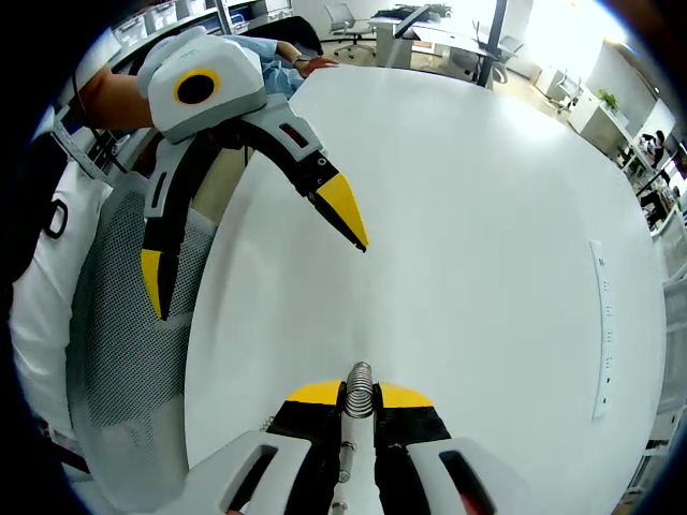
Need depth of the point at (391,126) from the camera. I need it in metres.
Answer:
0.299
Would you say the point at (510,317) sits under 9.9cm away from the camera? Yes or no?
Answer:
no
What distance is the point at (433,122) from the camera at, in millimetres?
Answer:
302
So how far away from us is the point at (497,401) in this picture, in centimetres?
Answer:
17.4
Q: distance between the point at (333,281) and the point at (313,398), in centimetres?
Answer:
14.8
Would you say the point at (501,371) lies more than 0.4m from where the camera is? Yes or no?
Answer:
no
